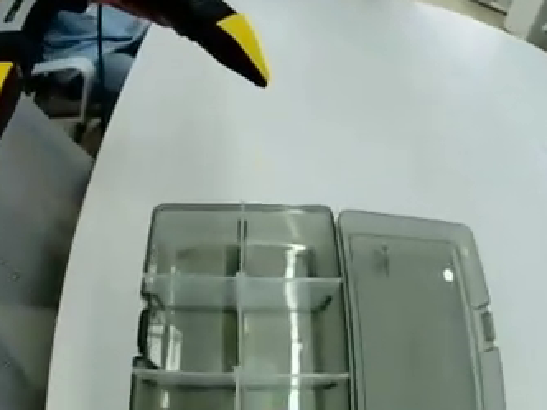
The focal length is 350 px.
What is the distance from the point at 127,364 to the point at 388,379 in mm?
165

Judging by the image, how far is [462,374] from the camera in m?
0.185

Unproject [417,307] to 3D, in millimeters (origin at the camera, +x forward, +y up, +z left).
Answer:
(209, -63, -96)

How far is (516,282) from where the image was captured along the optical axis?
255 millimetres

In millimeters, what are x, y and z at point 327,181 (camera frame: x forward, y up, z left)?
(294, 20, -45)

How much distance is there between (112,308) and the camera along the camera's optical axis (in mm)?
215

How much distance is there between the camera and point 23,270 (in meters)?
0.214

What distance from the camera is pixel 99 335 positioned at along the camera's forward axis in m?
0.202

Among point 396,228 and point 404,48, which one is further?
point 404,48

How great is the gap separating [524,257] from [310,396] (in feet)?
0.809

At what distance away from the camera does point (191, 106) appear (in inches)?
13.50

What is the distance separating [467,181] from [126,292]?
326 mm

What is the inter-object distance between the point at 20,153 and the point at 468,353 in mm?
364

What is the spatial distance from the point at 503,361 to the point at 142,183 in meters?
0.332

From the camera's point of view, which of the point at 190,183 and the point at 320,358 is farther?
the point at 190,183

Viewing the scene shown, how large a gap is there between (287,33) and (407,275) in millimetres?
377

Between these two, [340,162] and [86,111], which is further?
[86,111]

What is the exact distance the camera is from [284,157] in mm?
307

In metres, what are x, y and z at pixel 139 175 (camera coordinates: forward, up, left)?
(0.285, 0.029, 0.114)

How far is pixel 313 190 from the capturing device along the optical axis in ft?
0.943

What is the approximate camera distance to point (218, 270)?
237 millimetres

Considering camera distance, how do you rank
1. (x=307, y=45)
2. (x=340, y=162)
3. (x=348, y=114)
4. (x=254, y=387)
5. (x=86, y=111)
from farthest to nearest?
(x=86, y=111) > (x=307, y=45) > (x=348, y=114) > (x=340, y=162) > (x=254, y=387)

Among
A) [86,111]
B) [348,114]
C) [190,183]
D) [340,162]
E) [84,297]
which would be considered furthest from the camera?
[86,111]
